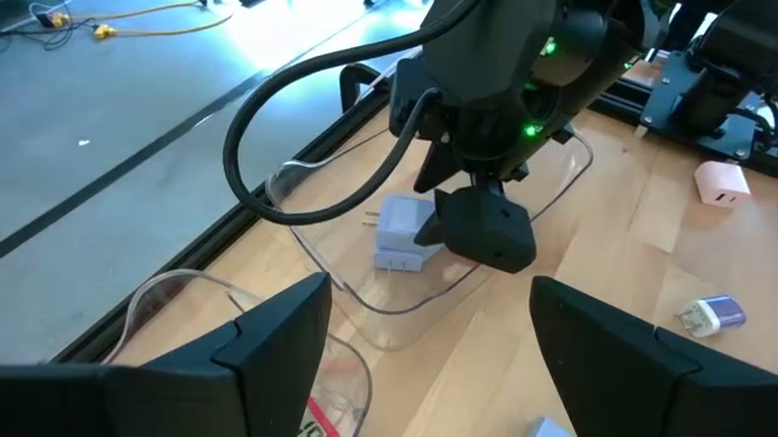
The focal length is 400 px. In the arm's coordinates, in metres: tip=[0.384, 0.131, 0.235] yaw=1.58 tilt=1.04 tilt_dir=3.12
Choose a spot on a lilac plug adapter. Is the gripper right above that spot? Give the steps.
Lilac plug adapter: at (400, 234)
Where the gripper would land: below the image
Error right in the image ≈ 0.006 m
Error up in the image ≈ 0.164 m
Image right, in the arm's axes = (cos(yaw), sin(yaw)) = (cos(1.58), sin(1.58)) = (-0.009, 1.000)
Image up, in the arm's axes = (-sin(yaw), cos(yaw)) = (-1.000, -0.009)
Move = error right × image right + error up × image up = 0.006 × (-0.009, 1.000) + 0.164 × (-1.000, -0.009) = (-0.164, 0.005) m
Goal = tip + move = (0.384, 0.131) + (-0.164, 0.005) = (0.220, 0.136) m
Distance to move = √((-0.164)² + 0.005²) = 0.164 m
Lined up (within 0.02 m)? 0.164 ≥ 0.02, so no
